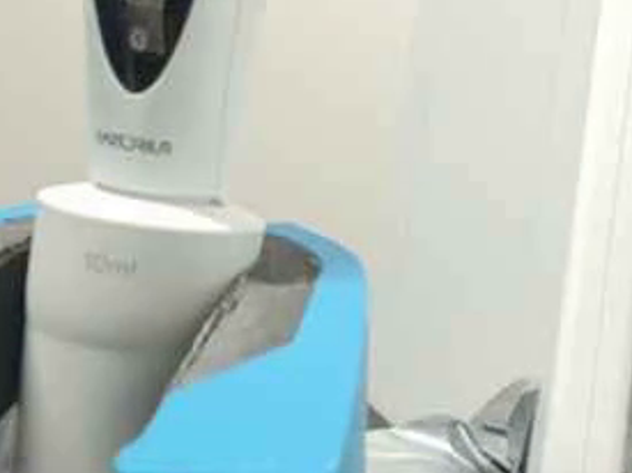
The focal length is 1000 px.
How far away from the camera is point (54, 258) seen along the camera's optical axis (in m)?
0.120

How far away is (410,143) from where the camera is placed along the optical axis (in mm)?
559

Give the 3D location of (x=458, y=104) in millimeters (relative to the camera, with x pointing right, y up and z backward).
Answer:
(72, 68, -505)

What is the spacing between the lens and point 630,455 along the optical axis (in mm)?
381

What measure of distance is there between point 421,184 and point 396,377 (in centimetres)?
10.5

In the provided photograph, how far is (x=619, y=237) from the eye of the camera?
0.853 ft

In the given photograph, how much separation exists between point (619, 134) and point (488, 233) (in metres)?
0.207

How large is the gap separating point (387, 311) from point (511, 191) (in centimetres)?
13.9

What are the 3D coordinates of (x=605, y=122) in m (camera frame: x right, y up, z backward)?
(0.078, 0.031, -0.262)

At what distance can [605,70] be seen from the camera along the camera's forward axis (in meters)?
0.263

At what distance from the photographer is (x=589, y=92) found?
26.4 cm

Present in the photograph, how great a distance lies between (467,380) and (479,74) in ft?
0.490

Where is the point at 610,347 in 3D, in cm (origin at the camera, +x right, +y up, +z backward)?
(7.8, -3.0, -26.0)

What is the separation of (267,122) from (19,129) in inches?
10.76

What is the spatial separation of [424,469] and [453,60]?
24.6 cm

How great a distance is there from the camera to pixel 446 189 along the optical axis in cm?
51.1

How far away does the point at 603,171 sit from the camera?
0.261m

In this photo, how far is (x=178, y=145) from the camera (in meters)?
0.120
